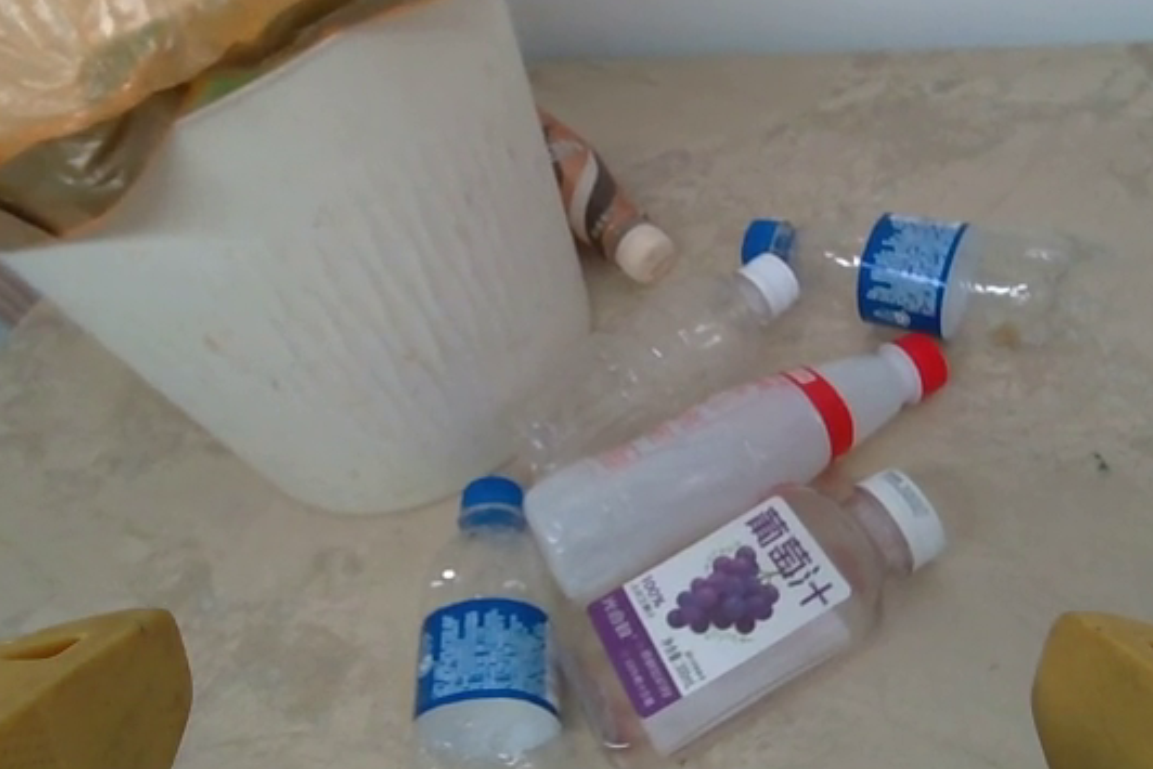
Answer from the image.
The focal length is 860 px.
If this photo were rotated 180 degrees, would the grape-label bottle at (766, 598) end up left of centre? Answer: Yes.
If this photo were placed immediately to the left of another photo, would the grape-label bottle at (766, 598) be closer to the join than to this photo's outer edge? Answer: Yes.
